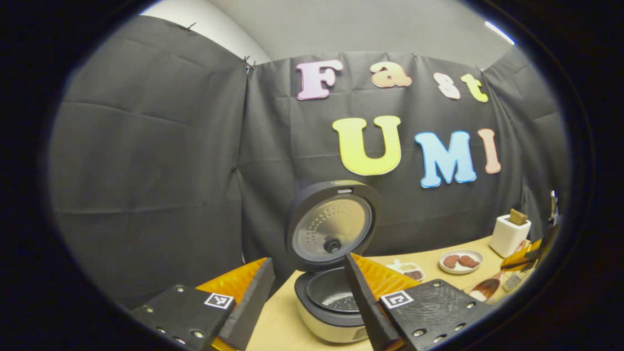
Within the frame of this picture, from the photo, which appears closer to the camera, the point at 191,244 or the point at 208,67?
the point at 191,244

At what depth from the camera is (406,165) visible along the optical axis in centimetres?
79.8

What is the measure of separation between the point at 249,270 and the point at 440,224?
3.233 feet

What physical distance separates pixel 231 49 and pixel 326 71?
164.6cm

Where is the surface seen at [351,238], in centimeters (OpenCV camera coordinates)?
(10.6, 19.1, 42.9)

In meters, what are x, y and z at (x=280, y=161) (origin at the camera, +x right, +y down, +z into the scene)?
(-0.166, -0.083, 0.907)

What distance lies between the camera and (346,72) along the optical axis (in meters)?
0.92

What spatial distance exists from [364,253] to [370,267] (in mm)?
816

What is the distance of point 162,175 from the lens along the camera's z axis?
504 millimetres

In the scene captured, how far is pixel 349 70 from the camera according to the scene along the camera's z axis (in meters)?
0.92

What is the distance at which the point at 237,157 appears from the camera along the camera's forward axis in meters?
0.95

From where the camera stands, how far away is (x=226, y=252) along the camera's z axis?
2.414 feet

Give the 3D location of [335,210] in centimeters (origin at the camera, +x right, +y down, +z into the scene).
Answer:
(5.5, 9.2, 39.0)

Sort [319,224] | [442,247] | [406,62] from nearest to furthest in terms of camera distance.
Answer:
1. [319,224]
2. [442,247]
3. [406,62]

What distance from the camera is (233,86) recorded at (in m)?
0.93

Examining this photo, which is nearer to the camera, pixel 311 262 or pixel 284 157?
pixel 311 262

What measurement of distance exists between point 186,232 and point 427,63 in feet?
6.06

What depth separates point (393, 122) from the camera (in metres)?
0.80

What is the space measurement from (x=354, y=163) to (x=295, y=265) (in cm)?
59.8

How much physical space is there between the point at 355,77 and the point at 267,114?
611 millimetres

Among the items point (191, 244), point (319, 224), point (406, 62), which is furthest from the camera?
point (406, 62)

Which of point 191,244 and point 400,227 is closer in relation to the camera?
point 191,244

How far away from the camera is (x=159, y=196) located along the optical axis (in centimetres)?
48.3
